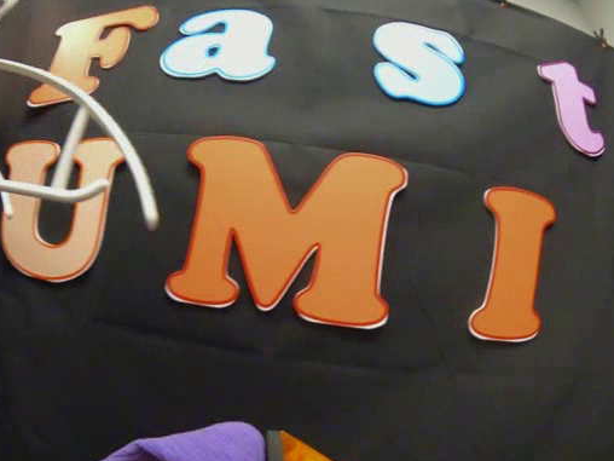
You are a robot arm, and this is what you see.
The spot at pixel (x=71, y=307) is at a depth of 640 mm.
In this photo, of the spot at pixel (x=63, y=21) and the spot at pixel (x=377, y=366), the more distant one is the spot at pixel (x=63, y=21).
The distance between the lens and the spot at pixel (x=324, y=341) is 603 mm.
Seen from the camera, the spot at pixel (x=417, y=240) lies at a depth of 642 mm.
